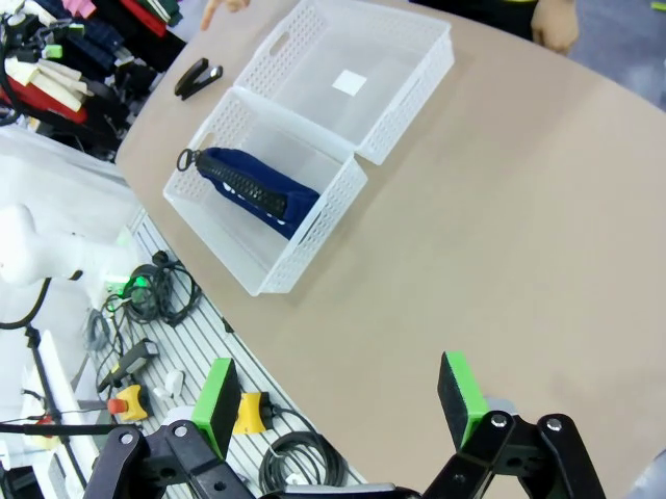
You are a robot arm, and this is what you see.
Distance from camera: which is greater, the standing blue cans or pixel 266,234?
I can't spot any standing blue cans.
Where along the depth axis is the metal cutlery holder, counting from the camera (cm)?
I can't answer that: there isn't a metal cutlery holder in the photo.
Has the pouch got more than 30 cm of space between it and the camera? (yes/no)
Yes.
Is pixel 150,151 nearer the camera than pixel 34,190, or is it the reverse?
Pixel 150,151.
